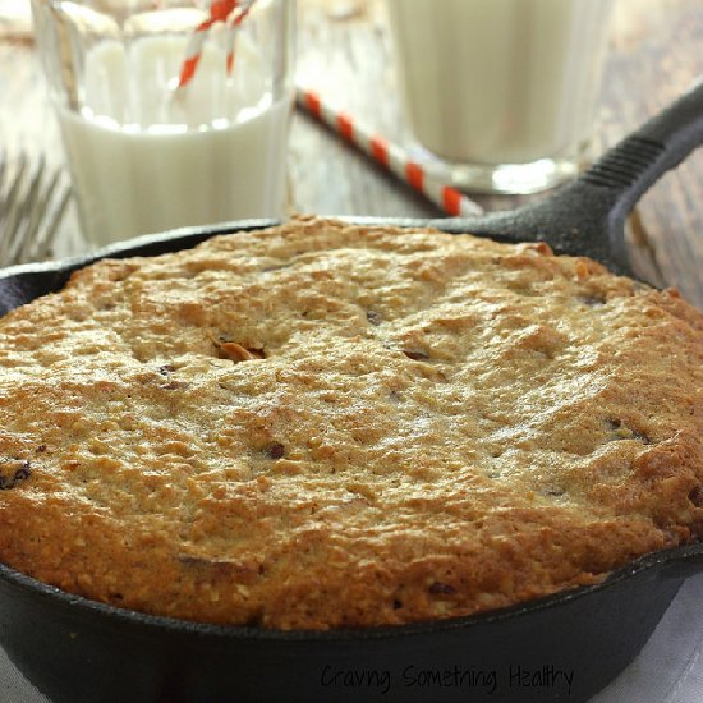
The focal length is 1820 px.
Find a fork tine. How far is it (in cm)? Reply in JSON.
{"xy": [27, 216], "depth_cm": 55.9}
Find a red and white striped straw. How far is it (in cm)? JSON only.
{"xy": [387, 155], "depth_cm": 62.4}
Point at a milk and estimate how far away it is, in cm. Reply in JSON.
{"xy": [174, 138], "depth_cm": 55.6}
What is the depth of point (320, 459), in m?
0.40
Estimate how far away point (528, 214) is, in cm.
48.4
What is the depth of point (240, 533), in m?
0.38
